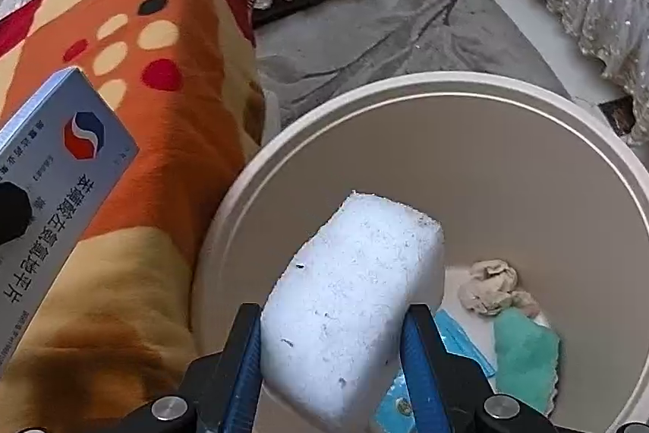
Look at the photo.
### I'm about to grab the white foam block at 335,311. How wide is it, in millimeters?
Approx. 33 millimeters

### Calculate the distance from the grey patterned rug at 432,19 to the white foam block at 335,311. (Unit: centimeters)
Approx. 99.4 centimeters

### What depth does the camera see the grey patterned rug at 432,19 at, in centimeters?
Approx. 97.3 centimeters

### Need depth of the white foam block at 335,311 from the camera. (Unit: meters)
Approx. 0.109 meters

